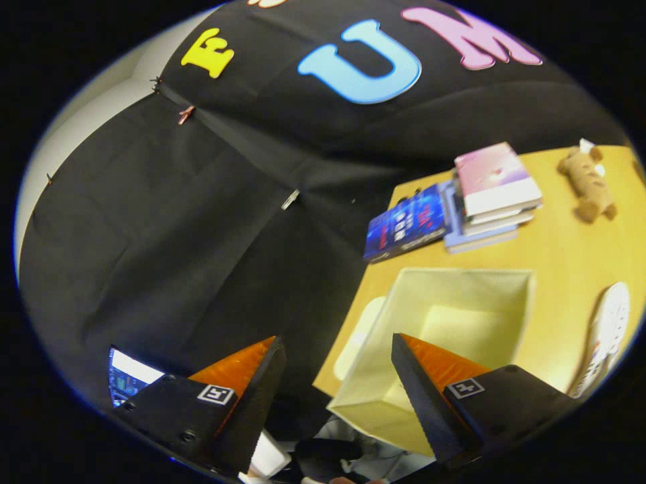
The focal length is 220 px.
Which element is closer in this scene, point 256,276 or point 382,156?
point 382,156

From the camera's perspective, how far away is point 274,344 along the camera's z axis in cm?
12.6

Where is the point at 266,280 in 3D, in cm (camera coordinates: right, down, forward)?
(-22.7, 17.3, 84.3)

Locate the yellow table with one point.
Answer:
(568,262)

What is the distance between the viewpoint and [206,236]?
2.487 ft

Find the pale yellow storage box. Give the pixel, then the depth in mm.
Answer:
(373, 396), 261 mm

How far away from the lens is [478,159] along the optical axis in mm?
424

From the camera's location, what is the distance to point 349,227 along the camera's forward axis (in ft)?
3.370

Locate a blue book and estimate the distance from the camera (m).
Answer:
(406, 225), 0.541 m

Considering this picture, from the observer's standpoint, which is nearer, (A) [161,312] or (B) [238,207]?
(A) [161,312]

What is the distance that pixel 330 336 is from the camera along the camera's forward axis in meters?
0.917

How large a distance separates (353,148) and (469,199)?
500 millimetres

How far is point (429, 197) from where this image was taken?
0.519 m

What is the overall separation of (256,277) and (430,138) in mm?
843

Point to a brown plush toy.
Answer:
[588,181]

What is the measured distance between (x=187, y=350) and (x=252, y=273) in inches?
17.53

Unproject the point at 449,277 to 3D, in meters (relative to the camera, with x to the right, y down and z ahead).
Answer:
(0.170, 0.054, 0.260)

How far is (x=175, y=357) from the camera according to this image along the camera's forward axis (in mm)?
575

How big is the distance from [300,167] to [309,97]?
1.229 ft

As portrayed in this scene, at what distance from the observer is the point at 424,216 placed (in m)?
0.496

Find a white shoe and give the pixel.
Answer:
[607, 333]

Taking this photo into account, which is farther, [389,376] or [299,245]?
[299,245]
